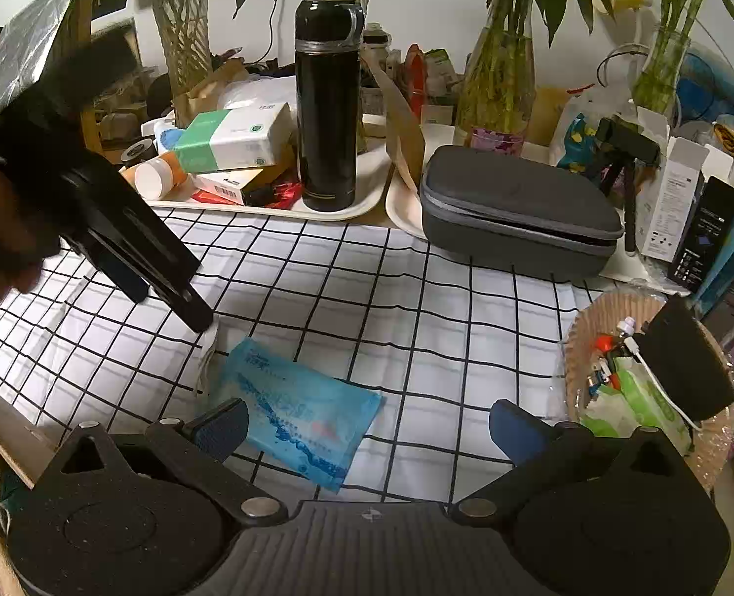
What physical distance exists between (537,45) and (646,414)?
87.5 cm

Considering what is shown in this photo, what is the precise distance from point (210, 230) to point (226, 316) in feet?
0.445

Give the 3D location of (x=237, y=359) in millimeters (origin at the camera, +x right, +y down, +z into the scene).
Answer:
(-103, 48, 279)

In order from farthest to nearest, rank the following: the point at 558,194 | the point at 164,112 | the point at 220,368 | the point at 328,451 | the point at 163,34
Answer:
the point at 164,112
the point at 163,34
the point at 558,194
the point at 220,368
the point at 328,451

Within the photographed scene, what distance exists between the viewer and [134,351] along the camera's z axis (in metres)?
0.292

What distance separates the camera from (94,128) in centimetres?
58.8

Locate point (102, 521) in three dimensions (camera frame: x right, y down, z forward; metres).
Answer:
(-0.045, 0.037, 0.042)

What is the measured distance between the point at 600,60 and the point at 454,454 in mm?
964

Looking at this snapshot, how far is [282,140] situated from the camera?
1.327 feet

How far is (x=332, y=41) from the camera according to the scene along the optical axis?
0.892ft

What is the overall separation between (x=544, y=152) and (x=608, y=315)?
1.146 feet

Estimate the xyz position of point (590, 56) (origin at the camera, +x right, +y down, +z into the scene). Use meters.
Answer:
(0.549, -0.609, 0.647)

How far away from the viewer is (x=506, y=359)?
11.65 inches

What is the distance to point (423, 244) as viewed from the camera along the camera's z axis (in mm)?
384

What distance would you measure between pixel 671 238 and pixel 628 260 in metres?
0.069

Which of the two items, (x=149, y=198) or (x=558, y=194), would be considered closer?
(x=558, y=194)

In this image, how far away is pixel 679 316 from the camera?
25.8 centimetres

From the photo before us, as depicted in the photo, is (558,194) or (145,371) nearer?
(145,371)

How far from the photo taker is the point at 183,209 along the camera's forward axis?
425mm

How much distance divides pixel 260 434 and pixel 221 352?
0.089 m

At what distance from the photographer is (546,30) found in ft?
2.078

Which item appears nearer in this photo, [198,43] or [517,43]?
[517,43]

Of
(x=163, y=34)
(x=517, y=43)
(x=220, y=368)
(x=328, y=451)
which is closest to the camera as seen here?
(x=328, y=451)
